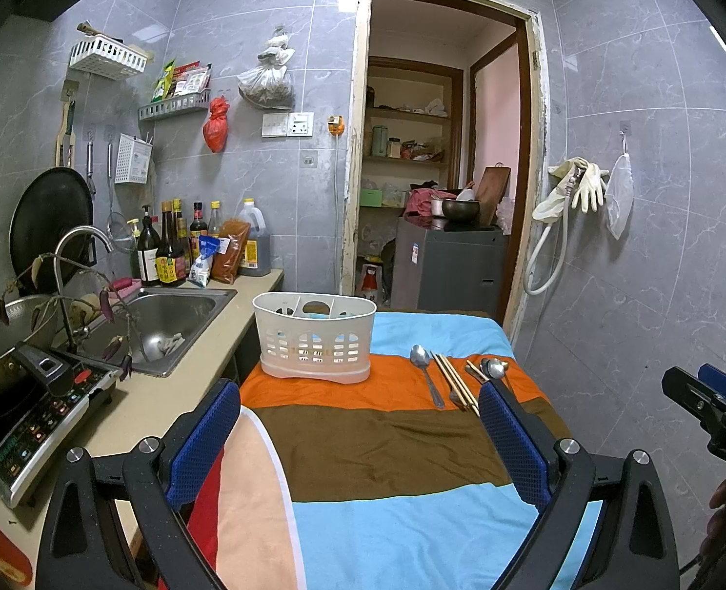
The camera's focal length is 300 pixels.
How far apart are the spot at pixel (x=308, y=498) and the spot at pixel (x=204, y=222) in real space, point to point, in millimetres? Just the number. 946
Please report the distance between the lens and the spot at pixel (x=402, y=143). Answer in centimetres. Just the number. 210.1
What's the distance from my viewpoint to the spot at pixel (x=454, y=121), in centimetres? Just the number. 194.4
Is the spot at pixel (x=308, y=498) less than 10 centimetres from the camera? no
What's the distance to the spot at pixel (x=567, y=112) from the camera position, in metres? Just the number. 0.839
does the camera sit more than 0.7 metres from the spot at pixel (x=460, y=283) yes
